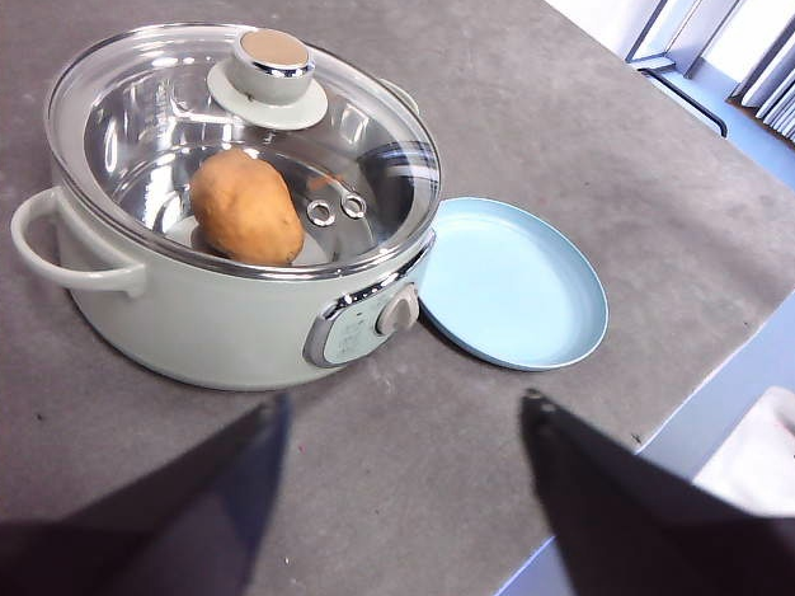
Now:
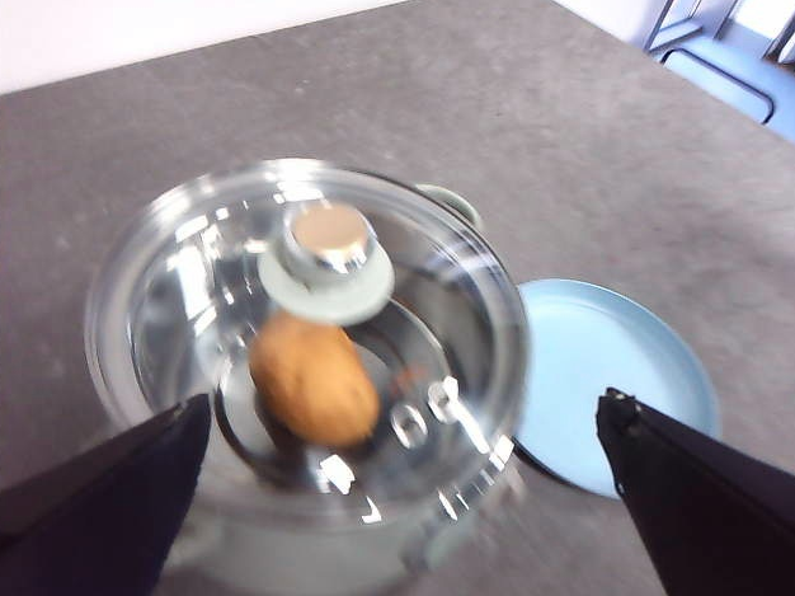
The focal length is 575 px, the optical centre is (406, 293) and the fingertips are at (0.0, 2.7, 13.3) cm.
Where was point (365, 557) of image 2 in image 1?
[269, 329]
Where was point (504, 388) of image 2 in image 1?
[413, 224]
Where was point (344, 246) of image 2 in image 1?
[285, 64]
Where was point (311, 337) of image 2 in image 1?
[250, 169]
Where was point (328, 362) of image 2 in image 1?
[262, 188]
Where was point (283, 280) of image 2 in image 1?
[229, 90]
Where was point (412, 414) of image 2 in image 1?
[324, 205]
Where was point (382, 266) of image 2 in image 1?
[319, 101]
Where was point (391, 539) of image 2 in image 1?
[290, 310]
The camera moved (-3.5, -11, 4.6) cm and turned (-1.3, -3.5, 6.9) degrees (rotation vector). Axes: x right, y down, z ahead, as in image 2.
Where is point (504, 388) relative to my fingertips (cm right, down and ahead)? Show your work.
Match in image 1: (413, 224)
Lens distortion: small
Corrected for the turn = (413, 224) rotated by (1.3, 3.5, -6.9) degrees = (439, 208)
Parallax in y = 208 − 388 = -180 px
Pixels from centre = 208 − 293 = -85 px
Depth = (focal length × move down − pixels from centre × move ahead) ÷ parallax = (575 × (-11) − (-85) × 4.6) ÷ (-180) = (-6325 − (-391)) ÷ (-180) = -5934 ÷ (-180) = 33.0 cm
Right of the camera = (x − centre x) × depth ÷ focal length = (504 − 406) × 33.0 ÷ 575 = 5.6 cm
Down from the camera = (y − centre y) × depth ÷ focal length = (388 − 293) × 33.0 ÷ 575 = 5.5 cm
Offset = (right, down, depth) − fingertips = (5.6, 5.5, 33.0) − (0.0, 2.7, 13.3) = (5.6, 2.8, 19.7) cm
If I closed now, would that point be between the fingertips? no
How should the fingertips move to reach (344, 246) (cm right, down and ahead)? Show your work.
Match in image 1: (285, 64)
Lens distortion: small
Corrected for the turn = (285, 64) rotated by (1.3, 3.5, -6.9) degrees = (293, 66)
Parallax in y = 66 − 246 = -180 px
Pixels from centre = 66 − 293 = -227 px
Depth = (focal length × move down − pixels from centre × move ahead) ÷ parallax = (575 × (-11) − (-227) × 4.6) ÷ (-180) = (-6325 − (-1044.2)) ÷ (-180) = -5280.8 ÷ (-180) = 29.3 cm
Right of the camera = (x − centre x) × depth ÷ focal length = (344 − 406) × 29.3 ÷ 575 = -3.2 cm
Down from the camera = (y − centre y) × depth ÷ focal length = (246 − 293) × 29.3 ÷ 575 = -2.4 cm
Offset = (right, down, depth) − fingertips = (-3.2, -2.4, 29.3) − (0.0, 2.7, 13.3) = (-3.2, -5.1, 16.0) cm
If I closed now, would that point be between the fingertips? no
